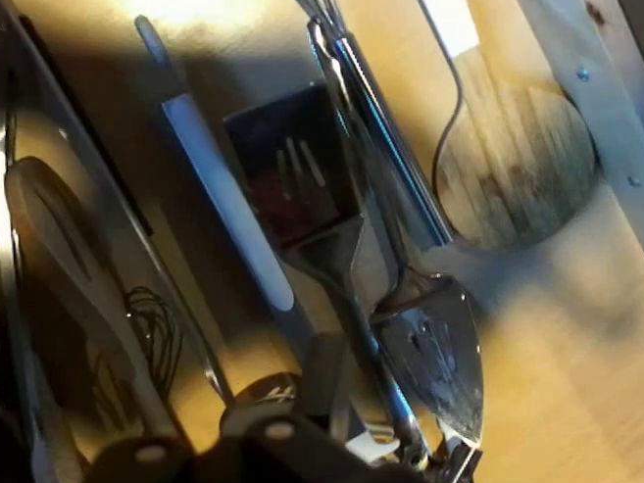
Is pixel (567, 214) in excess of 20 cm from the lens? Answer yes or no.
yes
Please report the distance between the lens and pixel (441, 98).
It's about 40.9 cm away.
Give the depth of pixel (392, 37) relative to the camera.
Around 39.7 cm.
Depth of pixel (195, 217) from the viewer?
Close to 39.8 cm.
